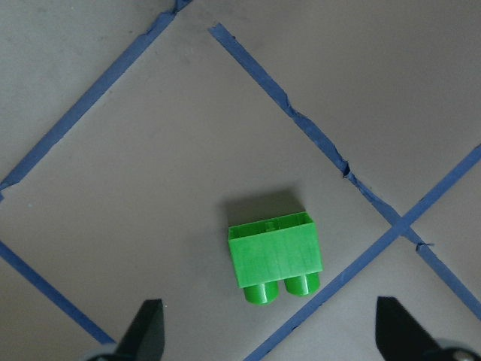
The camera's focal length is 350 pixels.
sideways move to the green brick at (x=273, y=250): 1 cm to the right
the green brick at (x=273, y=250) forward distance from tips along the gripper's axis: 8 cm
